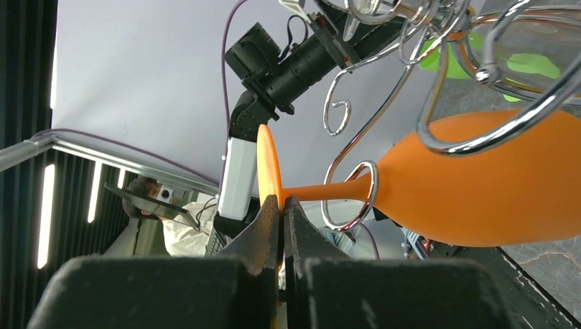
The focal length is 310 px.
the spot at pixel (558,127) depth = 16 centimeters
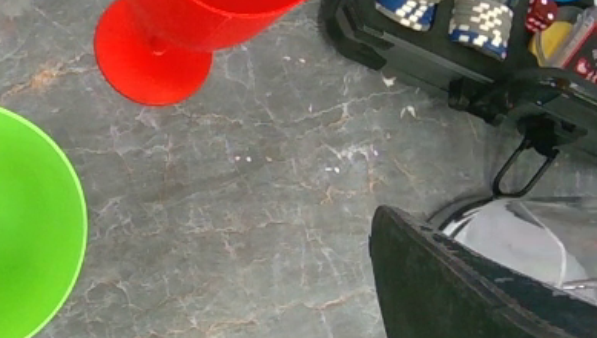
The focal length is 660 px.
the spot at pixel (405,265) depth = 13 centimeters
